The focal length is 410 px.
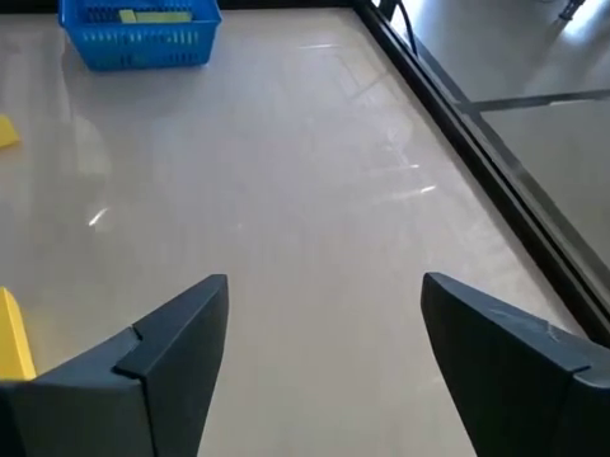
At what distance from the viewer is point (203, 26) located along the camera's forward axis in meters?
0.413

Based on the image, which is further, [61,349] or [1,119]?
[1,119]

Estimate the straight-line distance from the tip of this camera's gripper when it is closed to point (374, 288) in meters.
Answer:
0.228

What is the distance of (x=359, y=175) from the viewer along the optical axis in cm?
40.0

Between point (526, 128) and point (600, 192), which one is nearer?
point (600, 192)

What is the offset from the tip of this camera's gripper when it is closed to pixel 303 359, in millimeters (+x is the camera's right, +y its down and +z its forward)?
(-10, 74, 178)

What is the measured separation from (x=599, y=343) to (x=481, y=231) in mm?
126

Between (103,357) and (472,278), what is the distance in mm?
337

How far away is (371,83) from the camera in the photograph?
0.491 m

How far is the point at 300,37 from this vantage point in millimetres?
524

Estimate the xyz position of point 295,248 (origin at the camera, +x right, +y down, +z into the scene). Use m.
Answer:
(-0.008, 0.016, 0.339)

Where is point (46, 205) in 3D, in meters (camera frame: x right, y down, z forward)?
(-0.207, -0.019, 0.324)

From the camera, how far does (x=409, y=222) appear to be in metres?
0.376

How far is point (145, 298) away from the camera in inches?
11.56

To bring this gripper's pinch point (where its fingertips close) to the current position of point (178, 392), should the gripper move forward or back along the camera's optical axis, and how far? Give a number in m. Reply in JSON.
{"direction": "back", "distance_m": 0.039}

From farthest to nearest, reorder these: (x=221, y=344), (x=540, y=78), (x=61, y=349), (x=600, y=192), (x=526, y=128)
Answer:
1. (x=540, y=78)
2. (x=526, y=128)
3. (x=600, y=192)
4. (x=61, y=349)
5. (x=221, y=344)

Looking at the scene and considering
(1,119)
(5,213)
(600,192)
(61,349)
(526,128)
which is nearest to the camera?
(61,349)

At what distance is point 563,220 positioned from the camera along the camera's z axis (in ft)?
5.095

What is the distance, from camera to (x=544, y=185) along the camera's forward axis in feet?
5.422

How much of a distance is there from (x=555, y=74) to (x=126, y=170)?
8.129ft

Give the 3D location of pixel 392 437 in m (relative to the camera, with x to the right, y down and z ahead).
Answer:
(0.056, 0.135, 0.268)

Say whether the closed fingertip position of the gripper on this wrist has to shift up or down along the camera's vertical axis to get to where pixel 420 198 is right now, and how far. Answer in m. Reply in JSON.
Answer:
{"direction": "up", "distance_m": 0.046}

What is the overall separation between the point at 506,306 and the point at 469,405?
23 millimetres

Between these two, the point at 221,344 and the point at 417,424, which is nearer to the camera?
the point at 221,344

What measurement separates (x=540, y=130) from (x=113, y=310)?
2.047 metres

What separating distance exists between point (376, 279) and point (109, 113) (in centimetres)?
29.5

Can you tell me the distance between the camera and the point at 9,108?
376 mm
